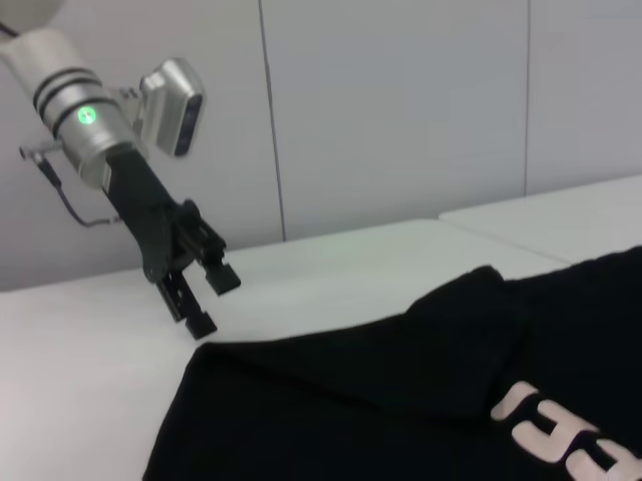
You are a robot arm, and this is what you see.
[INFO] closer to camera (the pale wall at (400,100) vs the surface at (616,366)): The surface at (616,366)
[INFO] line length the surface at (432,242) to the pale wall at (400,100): 24.0 centimetres
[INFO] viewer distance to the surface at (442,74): 88.8 centimetres
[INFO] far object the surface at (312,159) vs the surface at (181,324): The surface at (312,159)
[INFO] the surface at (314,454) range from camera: 33.9 centimetres
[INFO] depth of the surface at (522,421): 35.2 centimetres
